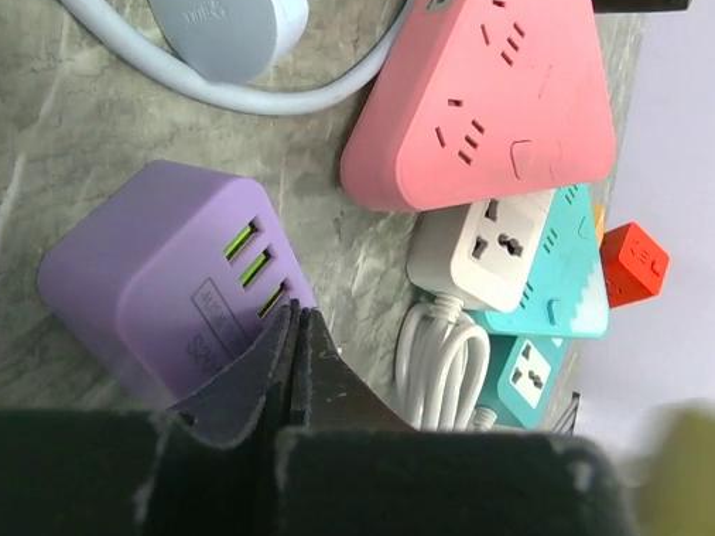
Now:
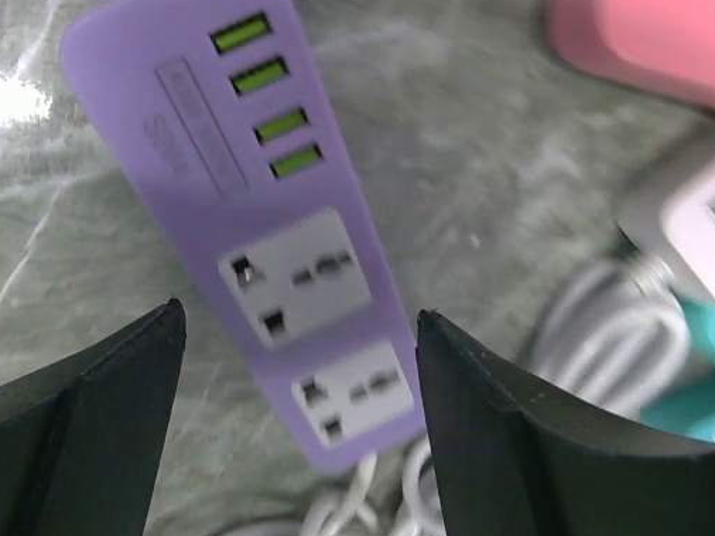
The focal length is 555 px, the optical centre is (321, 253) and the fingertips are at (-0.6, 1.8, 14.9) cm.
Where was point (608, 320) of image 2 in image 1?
[443, 353]
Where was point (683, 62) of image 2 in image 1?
[451, 195]
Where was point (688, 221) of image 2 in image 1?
[460, 267]
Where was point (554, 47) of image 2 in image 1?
[344, 195]
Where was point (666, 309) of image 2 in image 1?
[470, 327]
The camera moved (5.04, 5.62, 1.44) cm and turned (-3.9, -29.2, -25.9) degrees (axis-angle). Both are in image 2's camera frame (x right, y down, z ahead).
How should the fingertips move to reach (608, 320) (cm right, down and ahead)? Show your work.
In image 1: (443, 353)
Lens distortion: small
Corrected for the turn = (443, 353) rotated by (3.9, 29.2, 25.9) degrees = (724, 464)
Disparity in y = 464 - 320 = 144 px
Pixels from centre = 464 - 253 = 211 px
Depth = (focal length * move down - pixels from centre * move ahead) / disparity = (555 * 5.62 - 211 * 1.44) / 144 = (3119.1 - 303.84) / 144 = 2815.26 / 144 = 19.6 cm
Right of the camera = (x - centre x) * depth / focal length = (608 - 321) * 19.6 / 555 = 10.1 cm
Down from the camera = (y - centre y) * depth / focal length = (320 - 253) * 19.6 / 555 = 2.4 cm
Offset = (right, down, depth) - fingertips = (10.1, 2.4, 19.6) - (-0.6, 1.8, 14.9) = (10.7, 0.6, 4.7) cm
If I closed now, would that point be between the fingertips? no
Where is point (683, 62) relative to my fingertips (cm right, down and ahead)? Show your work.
In image 1: (451, 195)
Lens distortion: small
Corrected for the turn = (451, 195) rotated by (3.9, 29.2, 25.9) degrees = (847, 294)
Disparity in y = 294 - 62 = 232 px
Pixels from centre = 294 - 253 = 41 px
Depth = (focal length * move down - pixels from centre * move ahead) / disparity = (555 * 5.62 - 41 * 1.44) / 232 = (3119.1 - 59.04) / 232 = 3060.06 / 232 = 13.2 cm
Right of the camera = (x - centre x) * depth / focal length = (683 - 321) * 13.2 / 555 = 8.6 cm
Down from the camera = (y - centre y) * depth / focal length = (62 - 253) * 13.2 / 555 = -4.5 cm
Offset = (right, down, depth) - fingertips = (8.6, -4.5, 13.2) - (-0.6, 1.8, 14.9) = (9.2, -6.3, -1.7) cm
If I closed now, would that point be between the fingertips? no
